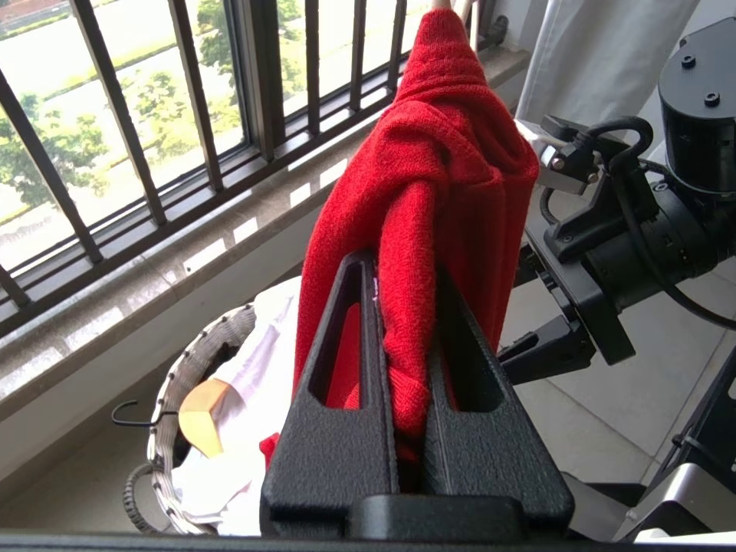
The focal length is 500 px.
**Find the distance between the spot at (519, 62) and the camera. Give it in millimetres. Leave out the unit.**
1452

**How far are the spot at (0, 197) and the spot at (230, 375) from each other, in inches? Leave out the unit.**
16.3

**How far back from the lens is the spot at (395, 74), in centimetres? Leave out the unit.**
119.8

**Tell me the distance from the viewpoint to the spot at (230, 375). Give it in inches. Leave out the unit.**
28.1

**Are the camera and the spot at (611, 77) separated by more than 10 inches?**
yep

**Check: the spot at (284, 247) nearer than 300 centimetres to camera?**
yep

